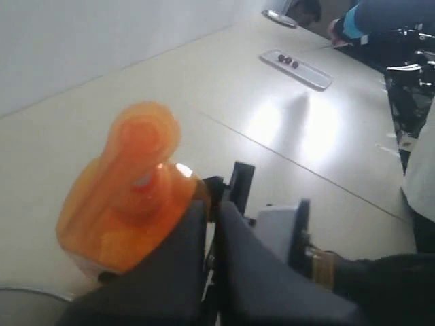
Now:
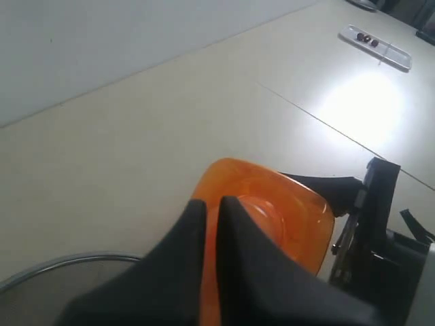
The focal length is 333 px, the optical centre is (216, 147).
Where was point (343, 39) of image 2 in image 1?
[264, 61]
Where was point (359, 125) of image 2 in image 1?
[277, 141]
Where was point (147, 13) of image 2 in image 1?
[59, 49]
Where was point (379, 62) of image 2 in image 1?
[298, 83]
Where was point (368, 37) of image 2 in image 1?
[289, 59]
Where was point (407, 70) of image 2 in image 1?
[323, 89]
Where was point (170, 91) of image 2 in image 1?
[91, 121]
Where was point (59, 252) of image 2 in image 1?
out of view
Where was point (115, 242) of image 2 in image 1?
[21, 275]
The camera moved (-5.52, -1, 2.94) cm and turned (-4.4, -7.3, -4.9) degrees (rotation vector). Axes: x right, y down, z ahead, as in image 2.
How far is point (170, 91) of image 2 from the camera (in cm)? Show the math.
Same point in image 1: (91, 121)
Lens distortion: small
With the camera's turn undone = (91, 121) rotated by (4.4, 7.3, 4.9) degrees = (140, 88)
Disparity in x = 140 − 170 = -30 px
Pixels from centre = 140 − 216 = -76 px
Depth = (focal length × move right − pixels from centre × move ahead) ÷ disparity = (333 × (-5.52) − (-76) × 2.94) ÷ (-30) = (-1838.16 − (-223.44)) ÷ (-30) = -1614.72 ÷ (-30) = 53.8 cm
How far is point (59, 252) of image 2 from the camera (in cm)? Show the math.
Same point in image 1: out of view, so can't triangulate
Depth ≈ 30.4 cm
